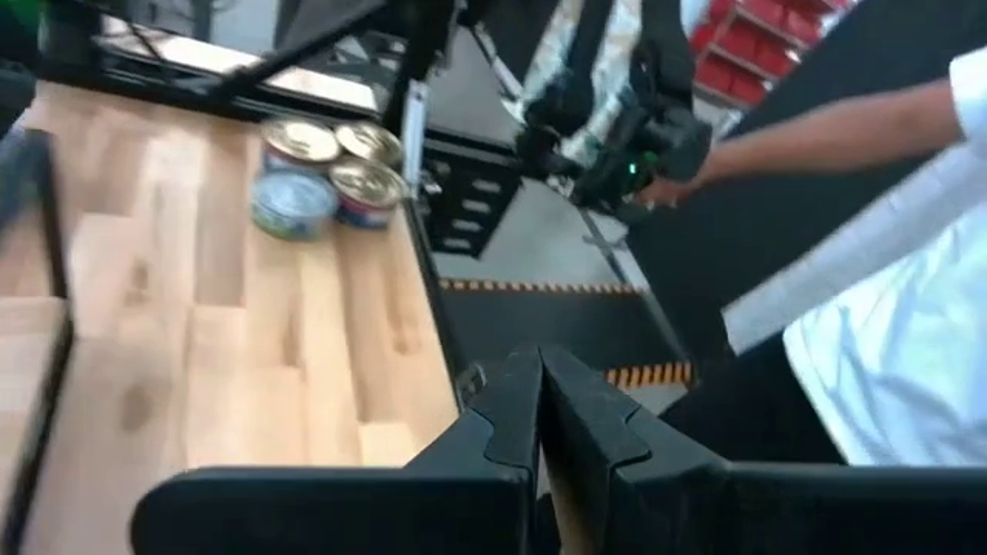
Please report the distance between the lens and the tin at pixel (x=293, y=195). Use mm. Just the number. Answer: 518
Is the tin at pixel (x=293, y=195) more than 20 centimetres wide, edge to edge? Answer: No
